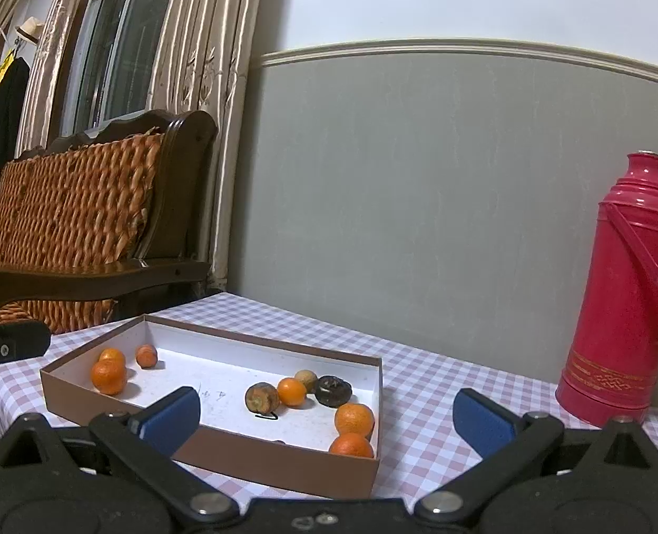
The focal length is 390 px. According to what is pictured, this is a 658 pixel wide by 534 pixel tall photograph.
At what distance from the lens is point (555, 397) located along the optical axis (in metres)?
0.483

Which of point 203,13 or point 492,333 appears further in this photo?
point 203,13

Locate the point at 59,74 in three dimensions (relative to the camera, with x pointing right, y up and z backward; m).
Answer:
(-1.372, 1.024, -1.481)

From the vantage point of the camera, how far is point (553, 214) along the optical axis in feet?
1.825

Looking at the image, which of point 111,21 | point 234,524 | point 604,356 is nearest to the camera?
point 234,524

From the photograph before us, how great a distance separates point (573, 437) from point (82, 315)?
933mm

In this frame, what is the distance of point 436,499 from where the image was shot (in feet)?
0.177

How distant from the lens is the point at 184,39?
32.57 inches

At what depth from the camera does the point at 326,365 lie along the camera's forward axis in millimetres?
471

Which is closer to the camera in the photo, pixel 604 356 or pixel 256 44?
pixel 604 356

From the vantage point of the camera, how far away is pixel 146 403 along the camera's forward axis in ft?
1.188

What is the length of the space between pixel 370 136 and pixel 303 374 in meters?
0.470

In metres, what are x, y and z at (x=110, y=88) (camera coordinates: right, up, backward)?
(-0.907, 0.770, -1.340)

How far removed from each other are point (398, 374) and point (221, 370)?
0.245 meters

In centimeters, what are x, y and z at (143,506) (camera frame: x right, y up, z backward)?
(-2.9, -3.7, -4.8)

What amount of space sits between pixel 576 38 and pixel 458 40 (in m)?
0.224

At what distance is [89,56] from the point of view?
5.208 ft

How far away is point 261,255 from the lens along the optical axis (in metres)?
0.861

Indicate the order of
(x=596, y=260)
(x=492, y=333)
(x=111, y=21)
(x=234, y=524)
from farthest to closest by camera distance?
1. (x=111, y=21)
2. (x=492, y=333)
3. (x=596, y=260)
4. (x=234, y=524)

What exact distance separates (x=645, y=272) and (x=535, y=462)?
17.81 inches

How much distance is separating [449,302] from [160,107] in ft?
2.713

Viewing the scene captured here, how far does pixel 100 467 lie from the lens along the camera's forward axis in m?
0.072

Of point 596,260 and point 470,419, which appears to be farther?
point 596,260
